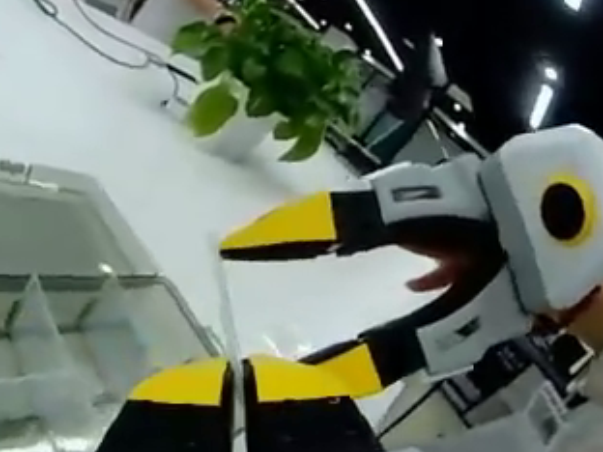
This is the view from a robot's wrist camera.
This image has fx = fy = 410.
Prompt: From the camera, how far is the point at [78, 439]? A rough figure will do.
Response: 7 in

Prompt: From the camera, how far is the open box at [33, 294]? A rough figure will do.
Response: 7 in

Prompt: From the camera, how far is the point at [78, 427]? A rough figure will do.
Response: 7 in

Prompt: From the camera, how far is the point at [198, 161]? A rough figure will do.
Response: 24 in

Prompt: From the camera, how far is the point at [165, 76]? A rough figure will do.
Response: 35 in

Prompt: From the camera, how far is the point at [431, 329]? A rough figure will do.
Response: 6 in

